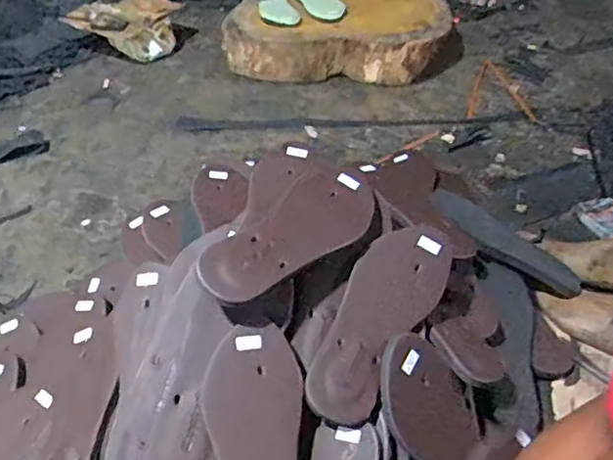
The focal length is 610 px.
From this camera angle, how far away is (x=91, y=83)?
1326 millimetres

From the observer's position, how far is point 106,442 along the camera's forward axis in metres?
0.614

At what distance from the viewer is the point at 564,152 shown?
1194mm

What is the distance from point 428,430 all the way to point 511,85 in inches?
38.32

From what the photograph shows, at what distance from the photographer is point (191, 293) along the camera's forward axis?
623 mm

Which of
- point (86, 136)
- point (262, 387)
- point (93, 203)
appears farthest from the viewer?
point (86, 136)

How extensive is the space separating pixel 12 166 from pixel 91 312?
0.531 metres

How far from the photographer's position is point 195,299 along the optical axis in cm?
61.0

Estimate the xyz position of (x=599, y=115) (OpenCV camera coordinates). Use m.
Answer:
(0.611, -0.240, 1.297)

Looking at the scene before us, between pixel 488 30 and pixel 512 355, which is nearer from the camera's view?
pixel 512 355

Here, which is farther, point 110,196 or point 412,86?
point 412,86

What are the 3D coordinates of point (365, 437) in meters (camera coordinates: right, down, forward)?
(0.058, 0.205, 0.611)

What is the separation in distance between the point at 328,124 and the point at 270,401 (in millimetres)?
729

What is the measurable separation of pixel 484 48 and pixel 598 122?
0.350 m

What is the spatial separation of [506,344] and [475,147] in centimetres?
54.6

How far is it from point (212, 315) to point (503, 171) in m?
0.740

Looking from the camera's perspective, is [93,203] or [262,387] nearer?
[262,387]

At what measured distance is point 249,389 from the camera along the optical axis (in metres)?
0.596

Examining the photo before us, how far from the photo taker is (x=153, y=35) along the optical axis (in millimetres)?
1417

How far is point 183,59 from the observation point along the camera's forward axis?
4.607 feet

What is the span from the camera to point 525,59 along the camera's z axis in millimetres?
1478

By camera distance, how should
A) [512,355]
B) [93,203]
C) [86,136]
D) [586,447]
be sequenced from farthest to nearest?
[86,136], [93,203], [512,355], [586,447]

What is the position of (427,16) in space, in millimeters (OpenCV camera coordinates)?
(288, -508, 1468)
